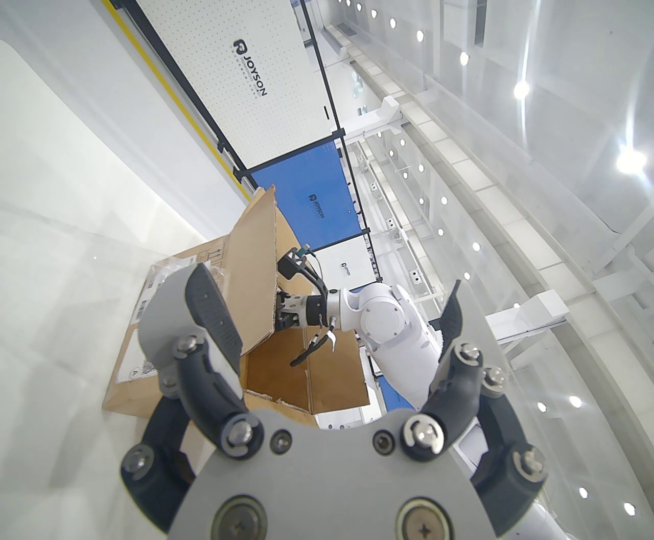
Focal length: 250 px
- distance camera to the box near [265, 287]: 25 cm
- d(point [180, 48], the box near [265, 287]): 236 cm
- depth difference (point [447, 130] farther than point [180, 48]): 506 cm
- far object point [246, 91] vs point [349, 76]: point [349, 76]
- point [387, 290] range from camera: 44 cm
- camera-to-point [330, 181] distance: 267 cm
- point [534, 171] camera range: 499 cm
